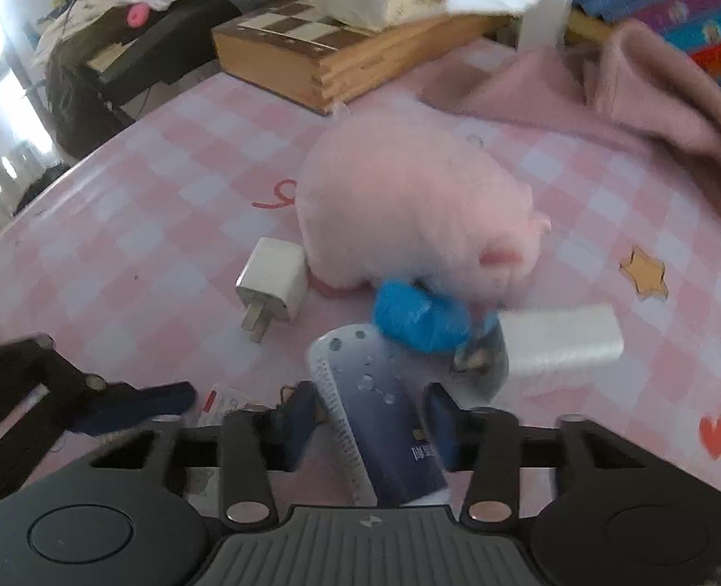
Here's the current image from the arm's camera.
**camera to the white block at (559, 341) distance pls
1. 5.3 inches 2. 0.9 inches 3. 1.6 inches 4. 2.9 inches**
1. 5.3 inches

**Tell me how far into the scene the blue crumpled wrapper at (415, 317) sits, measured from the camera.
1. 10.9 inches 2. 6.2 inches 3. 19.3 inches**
2. 6.2 inches

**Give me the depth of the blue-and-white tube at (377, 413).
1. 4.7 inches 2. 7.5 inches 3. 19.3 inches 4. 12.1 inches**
1. 4.7 inches

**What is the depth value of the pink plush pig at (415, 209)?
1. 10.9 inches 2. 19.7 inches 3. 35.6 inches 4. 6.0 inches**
4. 6.0 inches

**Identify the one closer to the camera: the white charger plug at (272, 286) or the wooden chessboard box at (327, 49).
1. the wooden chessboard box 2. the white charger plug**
2. the white charger plug

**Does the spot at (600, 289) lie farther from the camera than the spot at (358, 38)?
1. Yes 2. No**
2. No

